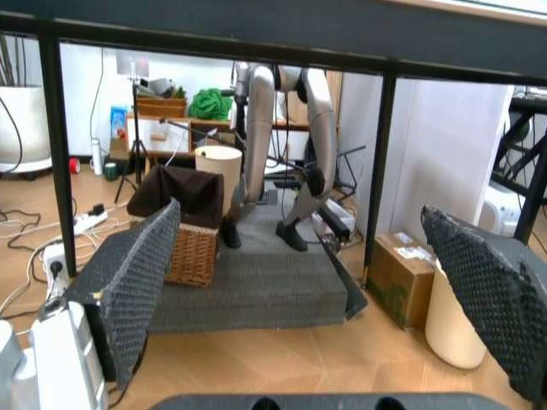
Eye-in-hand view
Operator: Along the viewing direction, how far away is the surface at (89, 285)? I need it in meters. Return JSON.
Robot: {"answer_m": 0.076}
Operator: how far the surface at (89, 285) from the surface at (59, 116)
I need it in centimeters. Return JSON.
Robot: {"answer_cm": 100.1}
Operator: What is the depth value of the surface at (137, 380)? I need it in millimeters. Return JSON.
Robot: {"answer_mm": 846}
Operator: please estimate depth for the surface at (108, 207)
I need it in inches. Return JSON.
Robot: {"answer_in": 71.0}
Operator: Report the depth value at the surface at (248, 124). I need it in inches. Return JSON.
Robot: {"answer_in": 41.7}
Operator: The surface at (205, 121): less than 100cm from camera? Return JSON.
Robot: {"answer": false}
